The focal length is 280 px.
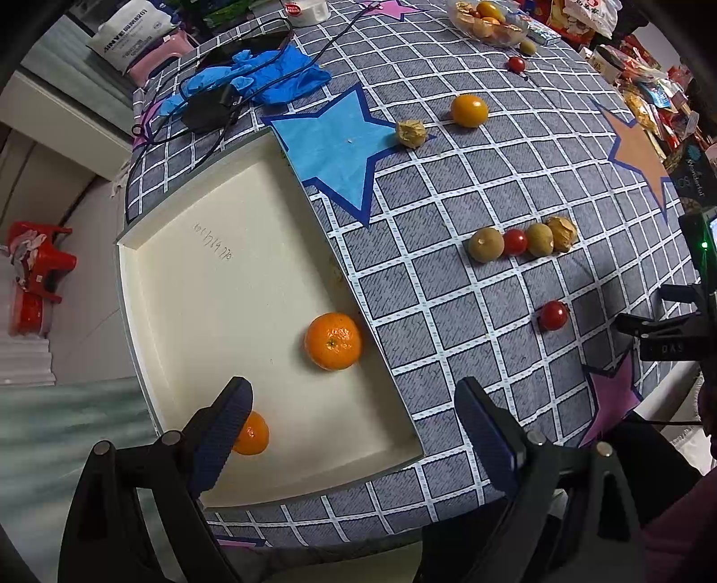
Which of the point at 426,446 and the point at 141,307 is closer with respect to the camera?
the point at 426,446

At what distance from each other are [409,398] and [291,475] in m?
0.120

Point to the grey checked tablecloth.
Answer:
(471,287)

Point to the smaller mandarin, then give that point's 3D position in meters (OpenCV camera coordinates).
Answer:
[251, 434], at (-0.075, 0.095, 0.178)

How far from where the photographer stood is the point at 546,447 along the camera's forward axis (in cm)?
5.8

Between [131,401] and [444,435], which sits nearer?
[444,435]

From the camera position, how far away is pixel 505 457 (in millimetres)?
61

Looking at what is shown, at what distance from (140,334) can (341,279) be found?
0.203m

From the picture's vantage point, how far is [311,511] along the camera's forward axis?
0.631 feet

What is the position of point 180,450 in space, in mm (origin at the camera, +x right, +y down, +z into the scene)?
(-51, 43, 61)

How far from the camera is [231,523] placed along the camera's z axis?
0.658 ft

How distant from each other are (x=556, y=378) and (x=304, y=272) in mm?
227

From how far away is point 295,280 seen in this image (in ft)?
0.693

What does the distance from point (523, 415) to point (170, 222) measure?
0.378m

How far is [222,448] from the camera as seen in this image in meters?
0.076

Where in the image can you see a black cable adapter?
(208, 110)

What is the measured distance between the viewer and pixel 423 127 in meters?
0.194

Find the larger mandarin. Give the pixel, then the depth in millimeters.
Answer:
[333,341], 173 millimeters

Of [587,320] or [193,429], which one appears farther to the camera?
[587,320]

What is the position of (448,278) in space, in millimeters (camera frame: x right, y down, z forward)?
(72, -20, 199)

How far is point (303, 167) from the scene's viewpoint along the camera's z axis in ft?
0.739
